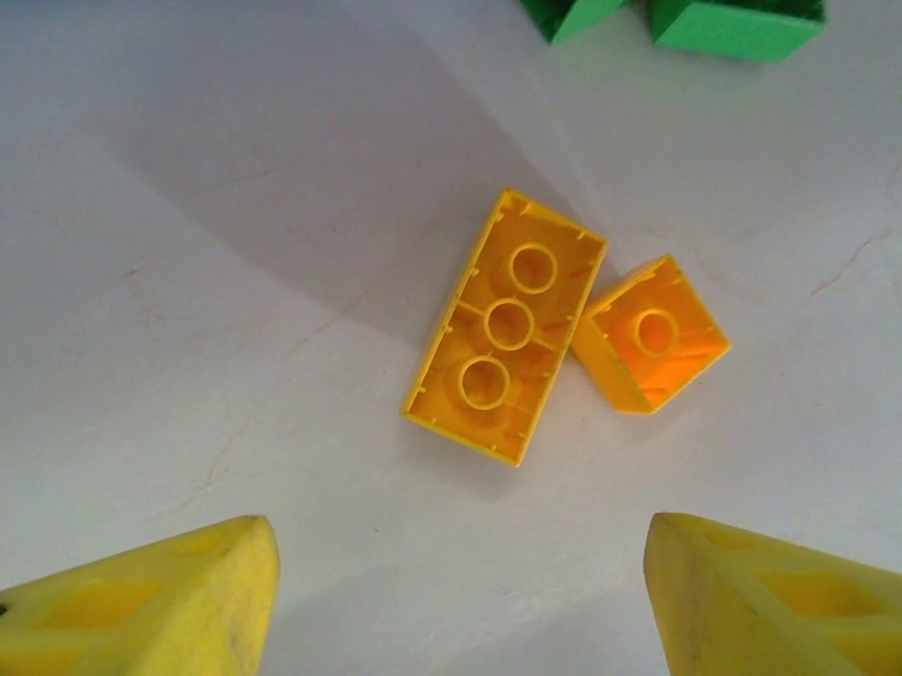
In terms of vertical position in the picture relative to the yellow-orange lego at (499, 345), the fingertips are further down.
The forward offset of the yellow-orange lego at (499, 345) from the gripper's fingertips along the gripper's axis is 5.3 cm.
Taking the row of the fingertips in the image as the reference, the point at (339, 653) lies below it.
